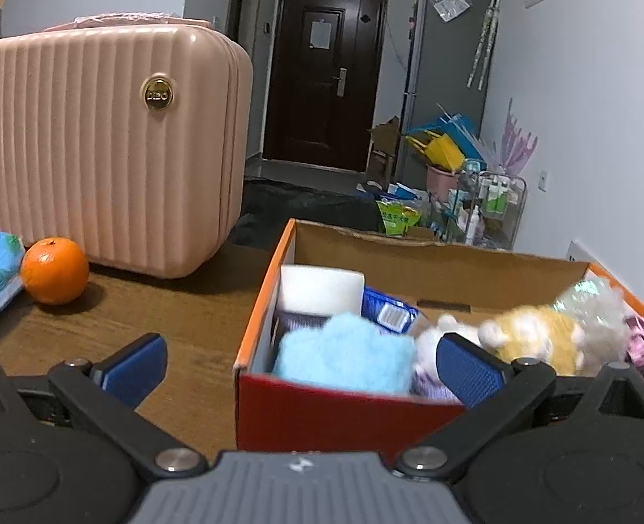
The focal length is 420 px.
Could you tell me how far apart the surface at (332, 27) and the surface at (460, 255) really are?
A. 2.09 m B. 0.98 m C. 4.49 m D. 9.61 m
C
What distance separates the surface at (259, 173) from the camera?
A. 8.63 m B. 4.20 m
B
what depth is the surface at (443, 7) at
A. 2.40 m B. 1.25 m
A
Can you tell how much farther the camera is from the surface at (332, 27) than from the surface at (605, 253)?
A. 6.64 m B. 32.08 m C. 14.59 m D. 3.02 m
D
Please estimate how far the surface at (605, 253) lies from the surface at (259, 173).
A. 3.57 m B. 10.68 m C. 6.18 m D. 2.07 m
A
